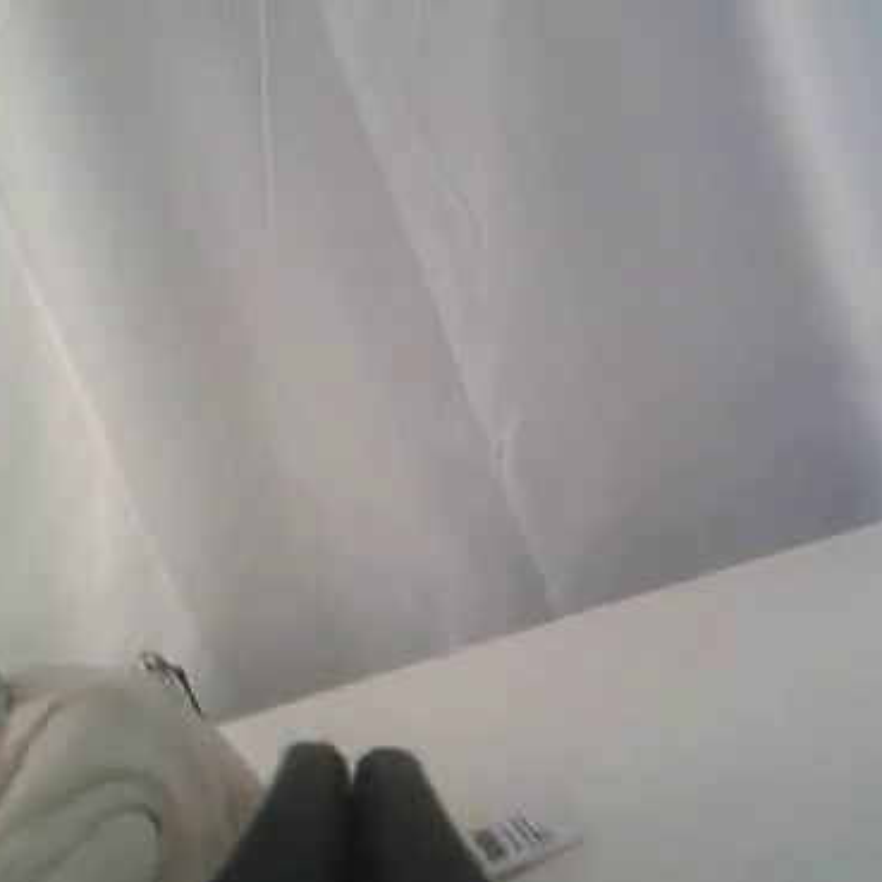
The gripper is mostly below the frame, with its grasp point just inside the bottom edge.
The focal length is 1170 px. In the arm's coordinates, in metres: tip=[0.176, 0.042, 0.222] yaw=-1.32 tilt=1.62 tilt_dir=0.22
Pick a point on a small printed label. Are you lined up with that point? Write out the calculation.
Small printed label: pixel (522, 837)
Spot straight below the gripper: below the picture
Gap right in the picture ≈ -0.011 m
Gap up in the picture ≈ 0.362 m
Picture right, in the arm's axes = (cos(yaw), sin(yaw)) = (cos(-1.32), sin(-1.32)) = (0.248, -0.969)
Picture up, in the arm's axes = (-sin(yaw), cos(yaw)) = (0.969, 0.248)
Move = gap right * picture right + gap up * picture up = -0.011 * (0.248, -0.969) + 0.362 * (0.969, 0.248) = (0.348, 0.100) m
New position = tip + move = (0.176, 0.042) + (0.348, 0.100) = (0.524, 0.142) m
Length of the move = sqrt(0.348^2 + 0.100^2) = 0.362 m
Lined up (within 0.02 m)? 0.362 >= 0.02, so no
